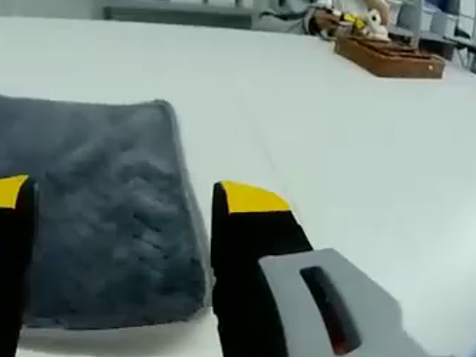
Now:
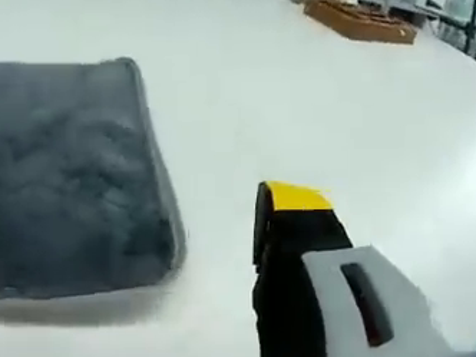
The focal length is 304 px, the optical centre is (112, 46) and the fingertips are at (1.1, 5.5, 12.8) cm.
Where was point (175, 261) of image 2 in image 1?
[206, 299]
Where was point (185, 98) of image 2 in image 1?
[218, 140]
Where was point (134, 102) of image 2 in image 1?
[169, 145]
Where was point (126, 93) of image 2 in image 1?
[162, 136]
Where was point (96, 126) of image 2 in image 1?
[132, 168]
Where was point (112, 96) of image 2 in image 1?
[148, 139]
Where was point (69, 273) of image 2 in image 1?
[104, 307]
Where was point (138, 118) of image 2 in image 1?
[173, 160]
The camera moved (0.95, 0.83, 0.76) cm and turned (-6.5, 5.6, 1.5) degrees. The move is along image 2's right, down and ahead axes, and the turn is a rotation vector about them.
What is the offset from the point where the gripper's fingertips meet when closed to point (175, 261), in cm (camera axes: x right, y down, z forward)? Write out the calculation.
Match in image 1: (206, 299)
Lens distortion: too large to triangulate
Estimated depth ≈ 14.0 cm
Right of the camera ≈ 3.6 cm
Down from the camera ≈ 12.4 cm
From the fingertips = (right, down, depth) - fingertips = (3.6, 12.4, 14.0) - (1.1, 5.5, 12.8) = (2.5, 6.9, 1.2) cm
Between the fingers? no
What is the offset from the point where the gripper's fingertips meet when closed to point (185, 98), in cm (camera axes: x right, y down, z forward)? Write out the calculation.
Match in image 1: (218, 140)
Lens distortion: too large to triangulate
Estimated depth ≈ 33.8 cm
Right of the camera ≈ 8.4 cm
Down from the camera ≈ 5.9 cm
From the fingertips = (right, down, depth) - fingertips = (8.4, 5.9, 33.8) - (1.1, 5.5, 12.8) = (7.3, 0.4, 21.0) cm
Between the fingers? no
